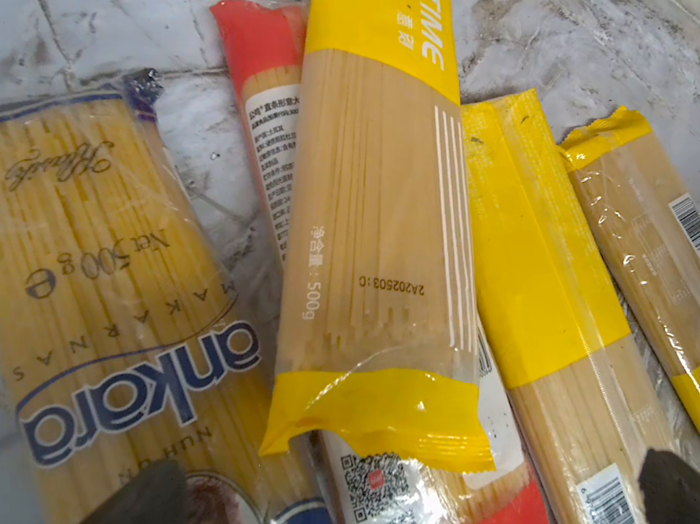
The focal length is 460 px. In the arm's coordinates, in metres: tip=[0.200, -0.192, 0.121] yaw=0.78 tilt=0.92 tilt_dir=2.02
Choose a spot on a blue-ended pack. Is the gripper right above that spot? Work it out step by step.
Blue-ended pack: at (110, 275)
Going straight down, the gripper lands at: (313, 462)
Offset right in the picture ≈ -0.077 m
Offset up in the picture ≈ 0.058 m
Picture right, in the arm's axes = (cos(yaw), sin(yaw)) = (cos(0.78), sin(0.78)) = (0.711, 0.703)
Picture up, in the arm's axes = (-sin(yaw), cos(yaw)) = (-0.703, 0.711)
Move = offset right * picture right + offset up * picture up = -0.077 * (0.711, 0.703) + 0.058 * (-0.703, 0.711) = (-0.096, -0.013) m
Goal = tip + move = (0.200, -0.192) + (-0.096, -0.013) = (0.104, -0.205) m
Length of the move = sqrt((-0.096)^2 + (-0.013)^2) = 0.097 m
Lined up (within 0.02 m)? 0.097 >= 0.02, so no
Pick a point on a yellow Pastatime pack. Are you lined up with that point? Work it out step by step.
Yellow Pastatime pack: at (379, 190)
Going straight down, the gripper lands at: (313, 462)
Offset right in the picture ≈ 0.012 m
Offset up in the picture ≈ 0.093 m
Picture right, in the arm's axes = (cos(yaw), sin(yaw)) = (cos(0.78), sin(0.78)) = (0.711, 0.703)
Picture up, in the arm's axes = (-sin(yaw), cos(yaw)) = (-0.703, 0.711)
Move = offset right * picture right + offset up * picture up = 0.012 * (0.711, 0.703) + 0.093 * (-0.703, 0.711) = (-0.057, 0.075) m
Goal = tip + move = (0.200, -0.192) + (-0.057, 0.075) = (0.143, -0.117) m
Length of the move = sqrt((-0.057)^2 + 0.075^2) = 0.094 m
Lined up (within 0.02 m)? 0.094 >= 0.02, so no
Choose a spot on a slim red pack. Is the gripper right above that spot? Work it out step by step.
Slim red pack: at (409, 508)
Going straight down, the gripper lands at: (313, 462)
Offset right in the picture ≈ 0.037 m
Offset up in the picture ≈ -0.017 m
Picture right, in the arm's axes = (cos(yaw), sin(yaw)) = (cos(0.78), sin(0.78)) = (0.711, 0.703)
Picture up, in the arm's axes = (-sin(yaw), cos(yaw)) = (-0.703, 0.711)
Move = offset right * picture right + offset up * picture up = 0.037 * (0.711, 0.703) + (-0.017) * (-0.703, 0.711) = (0.038, 0.014) m
Goal = tip + move = (0.200, -0.192) + (0.038, 0.014) = (0.238, -0.178) m
Length of the move = sqrt(0.038^2 + 0.014^2) = 0.040 m
Lined up (within 0.02 m)? 0.040 >= 0.02, so no
